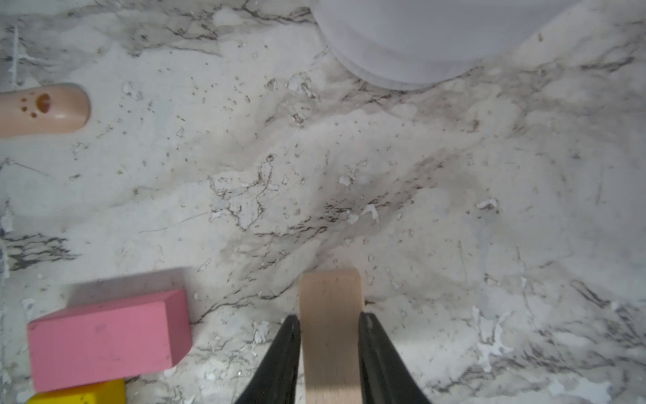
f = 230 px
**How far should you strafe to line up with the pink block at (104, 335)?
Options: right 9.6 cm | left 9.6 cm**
left 9.6 cm

